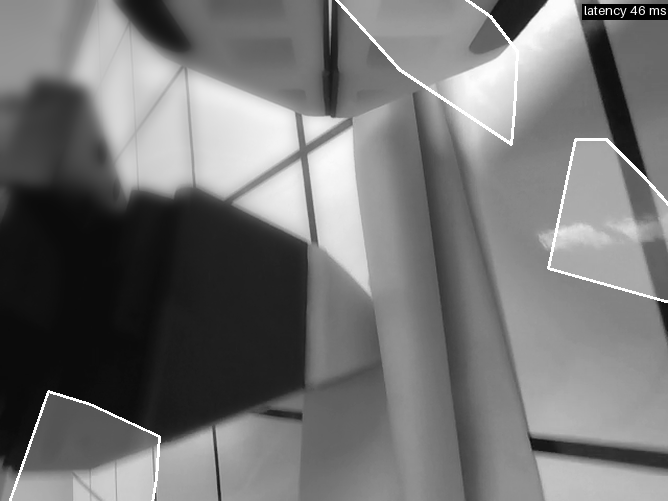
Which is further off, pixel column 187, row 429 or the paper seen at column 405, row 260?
paper seen at column 405, row 260

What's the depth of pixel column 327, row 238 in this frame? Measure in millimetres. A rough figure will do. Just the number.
150

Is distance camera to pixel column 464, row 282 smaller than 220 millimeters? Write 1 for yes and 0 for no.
1

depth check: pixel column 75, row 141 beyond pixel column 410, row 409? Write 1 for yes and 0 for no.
0

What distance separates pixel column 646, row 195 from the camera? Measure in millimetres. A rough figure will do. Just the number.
79

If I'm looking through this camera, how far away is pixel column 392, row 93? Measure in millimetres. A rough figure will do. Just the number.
78

